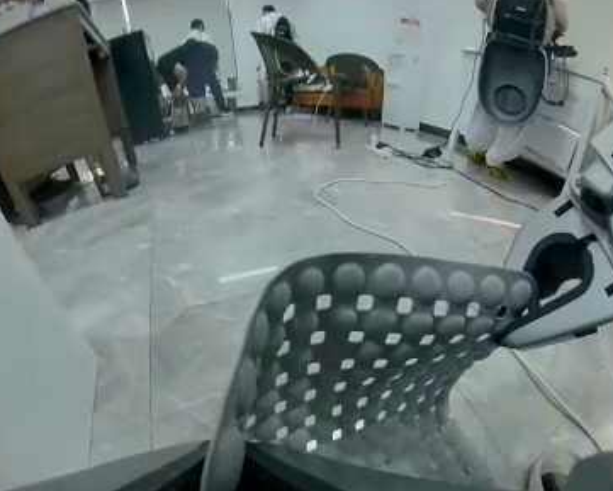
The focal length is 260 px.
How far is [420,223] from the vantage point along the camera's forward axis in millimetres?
742

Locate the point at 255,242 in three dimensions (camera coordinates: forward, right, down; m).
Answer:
(0.586, -0.113, -0.010)

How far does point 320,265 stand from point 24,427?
278 mm

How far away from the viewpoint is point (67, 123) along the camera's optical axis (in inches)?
25.83

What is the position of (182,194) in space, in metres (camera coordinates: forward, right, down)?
(0.869, -0.429, -0.202)

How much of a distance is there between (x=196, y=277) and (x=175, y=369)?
209 mm

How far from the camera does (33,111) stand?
56.5 centimetres

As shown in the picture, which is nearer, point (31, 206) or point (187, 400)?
point (187, 400)

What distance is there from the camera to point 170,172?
3.762 ft

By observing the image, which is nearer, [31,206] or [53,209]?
[31,206]

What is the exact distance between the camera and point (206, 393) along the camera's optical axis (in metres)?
0.264

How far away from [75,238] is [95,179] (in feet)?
1.563

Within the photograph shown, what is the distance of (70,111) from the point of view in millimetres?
649

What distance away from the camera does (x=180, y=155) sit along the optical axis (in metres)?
1.486

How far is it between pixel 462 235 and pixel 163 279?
2.494 feet

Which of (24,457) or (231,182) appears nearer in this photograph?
(24,457)

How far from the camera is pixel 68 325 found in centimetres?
23.4

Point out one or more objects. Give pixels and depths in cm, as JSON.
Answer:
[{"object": "mat", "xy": [382, 340], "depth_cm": 16.1}]
